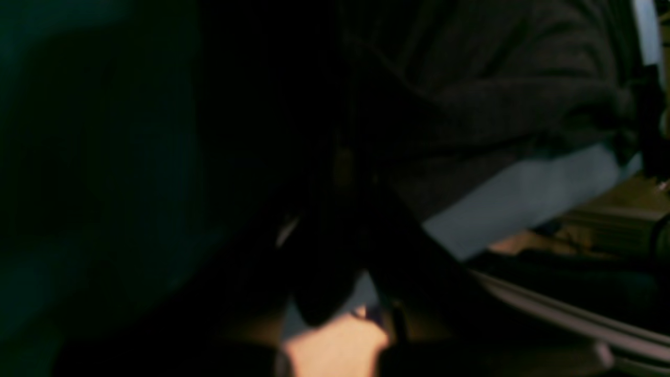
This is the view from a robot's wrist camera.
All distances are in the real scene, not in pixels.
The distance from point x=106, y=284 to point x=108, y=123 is 4.8 centimeters.
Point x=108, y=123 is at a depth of 8.0 centimeters.
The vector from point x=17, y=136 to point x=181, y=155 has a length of 3.7 centimeters.
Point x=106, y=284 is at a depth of 8.5 centimeters.
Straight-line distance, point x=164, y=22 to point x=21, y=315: 9.1 centimeters.
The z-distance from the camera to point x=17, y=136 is 7.0 centimeters.
